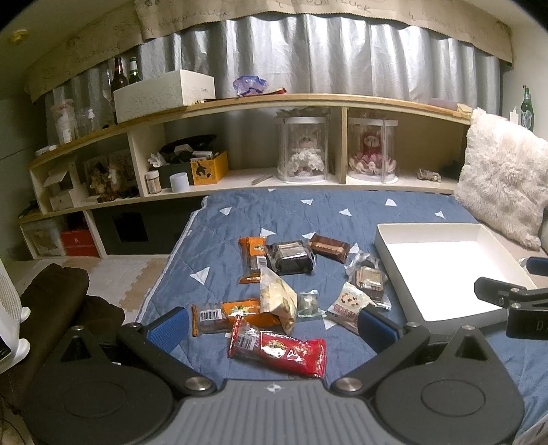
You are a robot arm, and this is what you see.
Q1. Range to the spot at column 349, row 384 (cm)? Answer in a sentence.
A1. The spot at column 349, row 384 has a depth from the camera of 6.0 centimetres.

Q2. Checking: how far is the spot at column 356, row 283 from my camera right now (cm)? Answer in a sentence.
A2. From where the picture was taken, the spot at column 356, row 283 is about 41.3 centimetres away.

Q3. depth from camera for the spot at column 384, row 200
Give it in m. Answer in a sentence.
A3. Looking through the camera, the spot at column 384, row 200 is about 0.693 metres away.

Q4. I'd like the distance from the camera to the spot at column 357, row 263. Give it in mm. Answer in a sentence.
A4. From the lens, the spot at column 357, row 263 is about 473 millimetres away.

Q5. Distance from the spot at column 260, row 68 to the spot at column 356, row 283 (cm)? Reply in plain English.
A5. Straight-line distance, the spot at column 356, row 283 to the spot at column 260, row 68: 90.7 centimetres.

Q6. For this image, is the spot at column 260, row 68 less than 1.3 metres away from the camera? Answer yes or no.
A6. Yes

